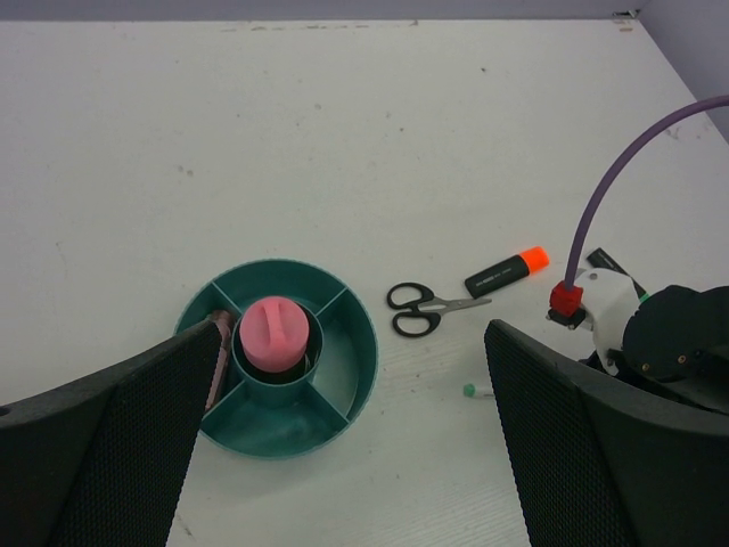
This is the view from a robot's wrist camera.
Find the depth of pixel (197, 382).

Approximately 12.7 cm

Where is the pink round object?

In the organizer's center compartment

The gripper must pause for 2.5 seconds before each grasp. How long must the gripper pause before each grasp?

2.5 seconds

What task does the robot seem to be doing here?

It seems to be sorting small items and stationery on a table into a divided organizer.

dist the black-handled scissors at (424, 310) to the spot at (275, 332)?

Approximately 22.8 cm

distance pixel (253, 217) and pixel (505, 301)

Approximately 28.7 cm

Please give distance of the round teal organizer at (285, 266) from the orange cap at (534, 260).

Approximately 29.1 cm

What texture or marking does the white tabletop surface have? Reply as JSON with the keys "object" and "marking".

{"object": "tabletop", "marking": "small dark scuffs and specks"}

